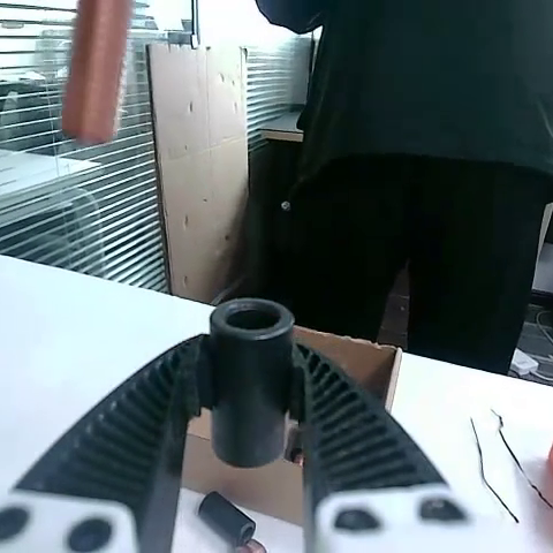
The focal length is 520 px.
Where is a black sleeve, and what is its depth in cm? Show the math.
Location: (252, 393)
Edge pixels: (247, 298), (247, 468)
Span in the image = 468 - 298 = 170 px
True span ≈ 4.6 cm
Depth = focal length × true span / span in the image = 520 × 4.6 / 170 = 14.1 cm
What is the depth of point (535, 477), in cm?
36.7
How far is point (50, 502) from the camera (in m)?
0.077
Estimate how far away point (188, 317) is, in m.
0.552
